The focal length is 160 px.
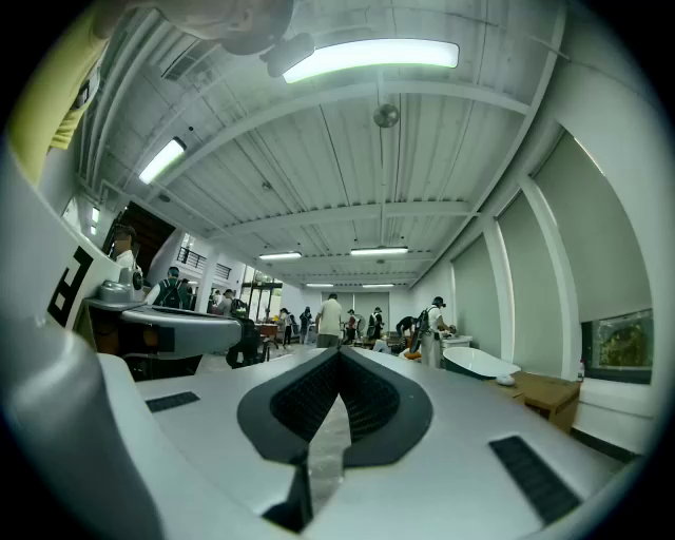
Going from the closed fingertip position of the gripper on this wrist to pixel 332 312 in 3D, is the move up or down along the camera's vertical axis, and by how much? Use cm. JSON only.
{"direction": "down", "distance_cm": 77.9}

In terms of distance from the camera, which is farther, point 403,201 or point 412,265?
point 412,265

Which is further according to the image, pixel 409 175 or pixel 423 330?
pixel 423 330

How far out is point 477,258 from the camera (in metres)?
2.349

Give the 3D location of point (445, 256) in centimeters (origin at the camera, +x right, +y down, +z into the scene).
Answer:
(264.9, -31.4, 348.4)

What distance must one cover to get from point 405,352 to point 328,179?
4.295m

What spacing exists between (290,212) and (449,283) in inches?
148.17

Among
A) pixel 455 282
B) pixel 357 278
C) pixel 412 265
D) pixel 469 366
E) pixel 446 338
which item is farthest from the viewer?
pixel 357 278

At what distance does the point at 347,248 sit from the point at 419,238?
1.707 m

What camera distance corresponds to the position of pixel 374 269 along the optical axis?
16.817ft

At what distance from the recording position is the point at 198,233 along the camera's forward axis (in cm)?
319.7

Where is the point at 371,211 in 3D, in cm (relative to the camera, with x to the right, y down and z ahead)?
(52.8, -90.7, 237.5)

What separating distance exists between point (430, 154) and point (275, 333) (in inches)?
245.33

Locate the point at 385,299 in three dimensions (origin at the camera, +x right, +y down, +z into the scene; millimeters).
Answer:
(1659, 1029, 5381)

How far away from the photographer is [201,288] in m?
3.160

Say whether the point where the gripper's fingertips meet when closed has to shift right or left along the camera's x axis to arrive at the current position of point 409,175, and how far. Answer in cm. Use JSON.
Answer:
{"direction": "right", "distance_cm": 95.2}

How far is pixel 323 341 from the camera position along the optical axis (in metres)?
2.842

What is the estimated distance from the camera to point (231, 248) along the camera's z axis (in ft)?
13.116

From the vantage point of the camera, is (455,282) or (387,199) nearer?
(387,199)

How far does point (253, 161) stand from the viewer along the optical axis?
1697 millimetres

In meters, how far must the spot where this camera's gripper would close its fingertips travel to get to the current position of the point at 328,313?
2.995

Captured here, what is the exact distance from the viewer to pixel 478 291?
229.8cm

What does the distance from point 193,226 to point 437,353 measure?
603.5 centimetres

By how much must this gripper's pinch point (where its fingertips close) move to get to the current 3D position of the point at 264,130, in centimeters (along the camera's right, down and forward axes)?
(-79.3, -156.7, 120.3)

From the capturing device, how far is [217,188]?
6.776ft

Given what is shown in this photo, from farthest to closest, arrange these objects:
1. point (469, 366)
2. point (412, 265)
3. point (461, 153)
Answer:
point (412, 265), point (469, 366), point (461, 153)

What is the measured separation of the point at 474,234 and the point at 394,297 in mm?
3511
